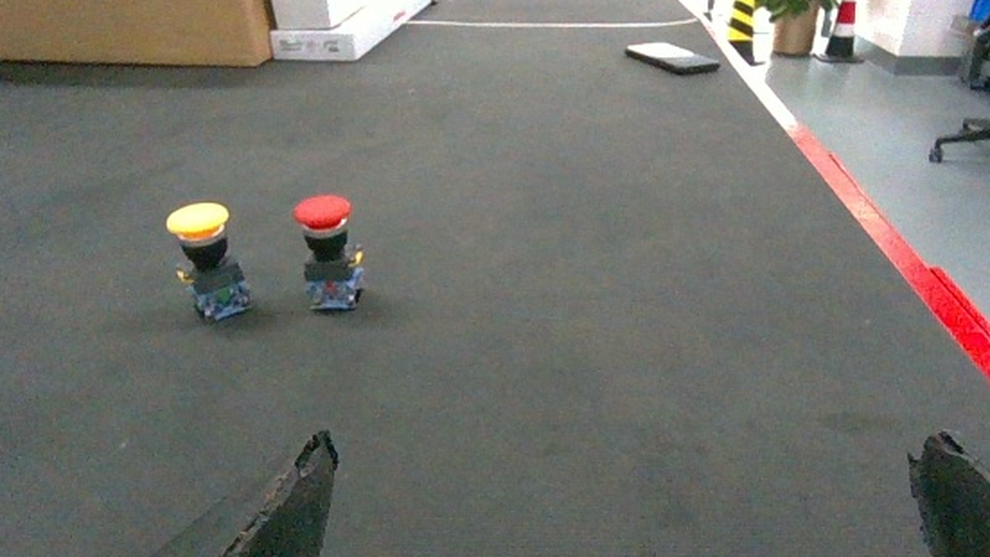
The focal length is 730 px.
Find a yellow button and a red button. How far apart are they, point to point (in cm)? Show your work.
Yellow button: pixel (193, 221), depth ≈ 47.9 cm
Red button: pixel (320, 212), depth ≈ 49.2 cm
Offset in the image plane ≈ 8.1 cm
Depth offset = 49.2 - 47.9 = 1.3 cm
Total distance = √(offset in the image plane² + depth offset²) = √(8.1² + 1.3²) = 8.2 cm
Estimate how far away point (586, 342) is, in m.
0.497
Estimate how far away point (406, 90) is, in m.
1.025
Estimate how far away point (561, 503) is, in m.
0.372
